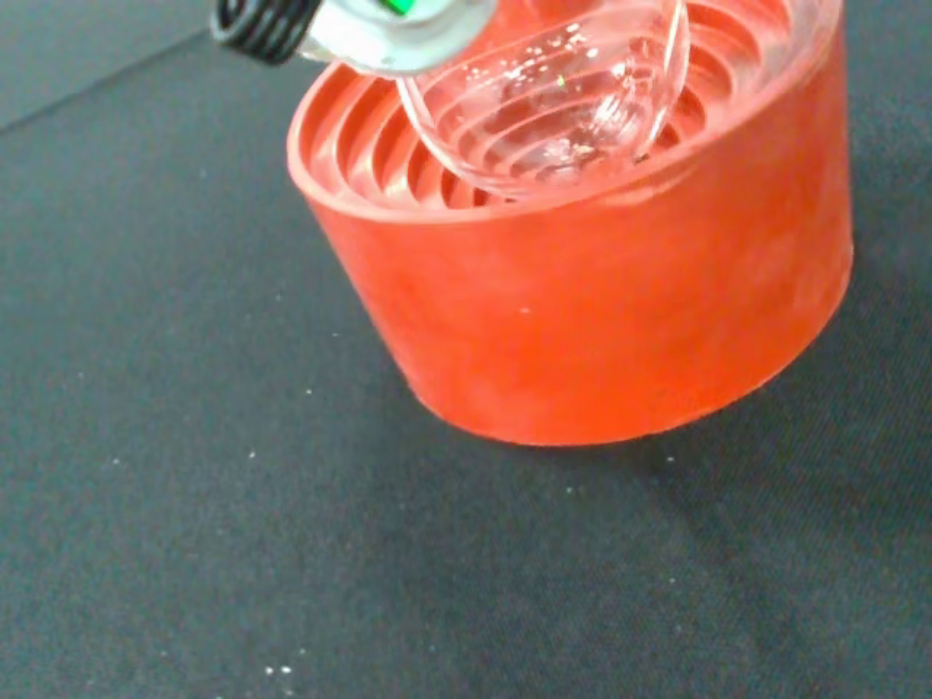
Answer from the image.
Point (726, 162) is 4.5 centimetres above the tabletop.
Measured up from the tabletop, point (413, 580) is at 0.0 centimetres.
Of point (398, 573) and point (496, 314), point (398, 573) is lower.
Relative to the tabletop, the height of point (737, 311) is 1.9 centimetres.
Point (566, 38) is 5.1 centimetres above the tabletop.
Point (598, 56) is 4.8 centimetres above the tabletop.
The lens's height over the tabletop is 11.7 centimetres.
